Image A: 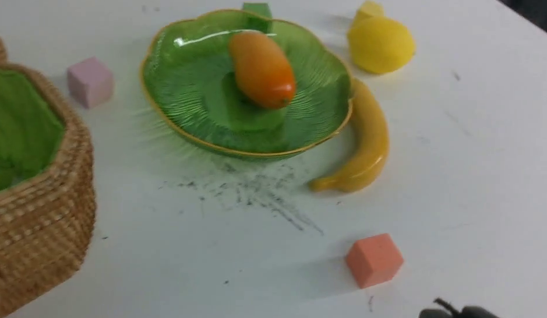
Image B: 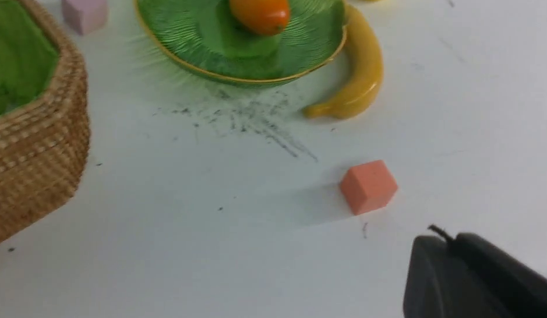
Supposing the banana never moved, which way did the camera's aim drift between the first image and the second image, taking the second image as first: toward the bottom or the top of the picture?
The top.
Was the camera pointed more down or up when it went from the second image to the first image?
Up.
